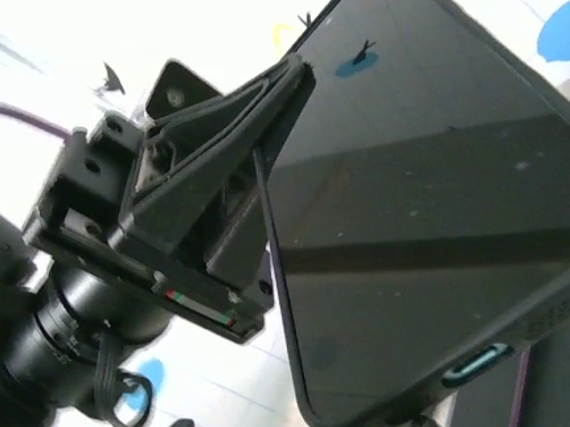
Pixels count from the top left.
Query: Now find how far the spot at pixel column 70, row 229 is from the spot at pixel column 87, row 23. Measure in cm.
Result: Looks like 69.3 cm.
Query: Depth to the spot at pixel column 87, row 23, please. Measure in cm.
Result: Depth: 77.8 cm.
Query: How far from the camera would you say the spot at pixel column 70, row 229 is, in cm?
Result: Close to 18.2 cm.
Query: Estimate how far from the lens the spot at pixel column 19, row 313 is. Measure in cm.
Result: Depth: 23.6 cm.
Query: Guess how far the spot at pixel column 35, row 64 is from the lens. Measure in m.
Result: The depth is 0.877 m.
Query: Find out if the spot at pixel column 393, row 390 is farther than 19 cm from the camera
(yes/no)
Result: no
